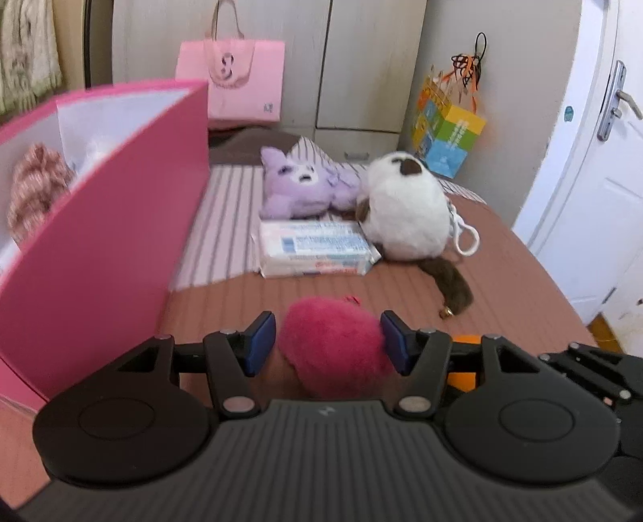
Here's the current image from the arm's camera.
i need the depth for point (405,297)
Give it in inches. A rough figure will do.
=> 8
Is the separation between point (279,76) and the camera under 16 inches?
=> no
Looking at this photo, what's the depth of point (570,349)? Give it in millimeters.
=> 134
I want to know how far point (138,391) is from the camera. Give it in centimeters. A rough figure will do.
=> 5
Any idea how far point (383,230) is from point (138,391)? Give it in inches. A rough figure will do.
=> 7
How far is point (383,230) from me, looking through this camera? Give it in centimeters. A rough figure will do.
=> 21
